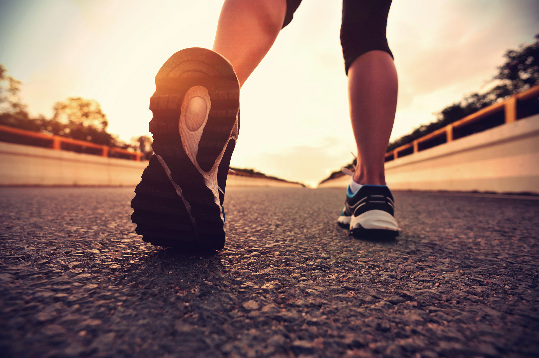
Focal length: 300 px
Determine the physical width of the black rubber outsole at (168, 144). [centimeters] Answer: 9.0 cm
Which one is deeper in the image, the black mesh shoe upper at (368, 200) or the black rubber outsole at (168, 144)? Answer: the black mesh shoe upper
